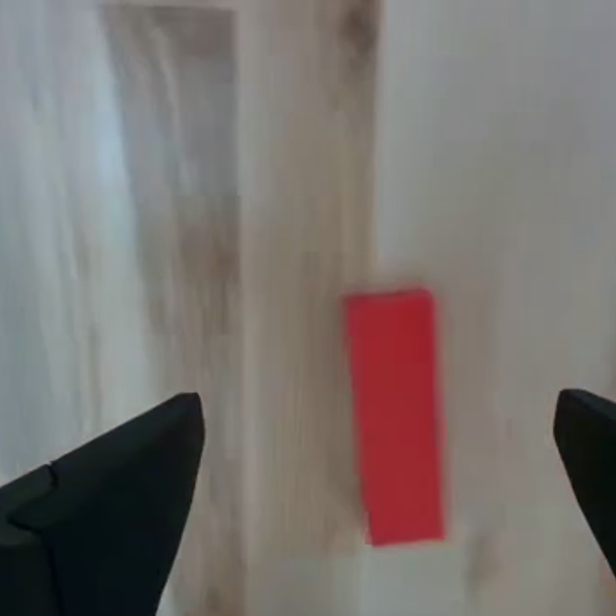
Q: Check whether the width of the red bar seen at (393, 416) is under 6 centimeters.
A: Yes
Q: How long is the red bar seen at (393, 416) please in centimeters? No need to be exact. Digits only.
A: 9
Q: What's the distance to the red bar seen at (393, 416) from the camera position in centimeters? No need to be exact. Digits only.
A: 19
